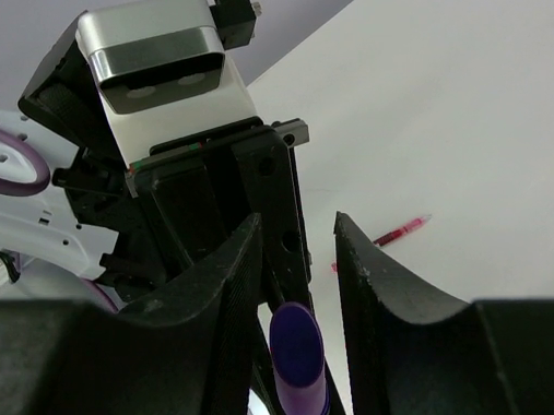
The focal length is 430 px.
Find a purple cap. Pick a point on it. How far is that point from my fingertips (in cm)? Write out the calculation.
Where the fingertips would meet: pixel (297, 224), depth ≈ 14.9 cm
Purple cap: pixel (296, 350), depth ≈ 12.6 cm
Forward = object depth - fingertip depth = 12.6 - 14.9 = -2.3 cm
Right of the fingertips ≈ 0.0 cm
Down from the fingertips ≈ 3.4 cm
Straight-line distance = √(forward² + right² + down²) = √((-2.3)² + 0.0² + 3.4²) = 4.1 cm
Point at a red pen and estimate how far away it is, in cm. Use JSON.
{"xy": [397, 234], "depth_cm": 47.3}
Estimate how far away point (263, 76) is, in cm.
72.3
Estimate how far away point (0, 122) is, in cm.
28.7
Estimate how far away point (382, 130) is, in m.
0.564
